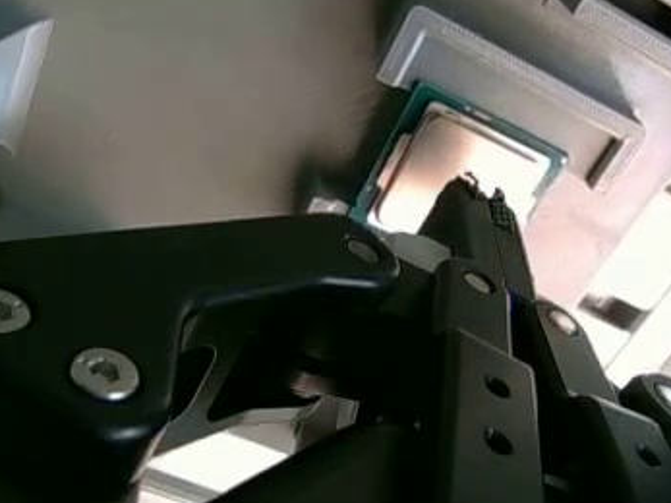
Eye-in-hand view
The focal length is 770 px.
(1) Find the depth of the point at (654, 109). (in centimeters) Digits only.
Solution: 17.0
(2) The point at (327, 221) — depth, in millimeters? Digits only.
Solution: 119
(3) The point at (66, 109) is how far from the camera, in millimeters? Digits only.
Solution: 183
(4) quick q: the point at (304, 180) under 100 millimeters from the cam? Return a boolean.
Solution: False
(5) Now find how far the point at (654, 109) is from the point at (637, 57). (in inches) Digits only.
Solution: 0.5
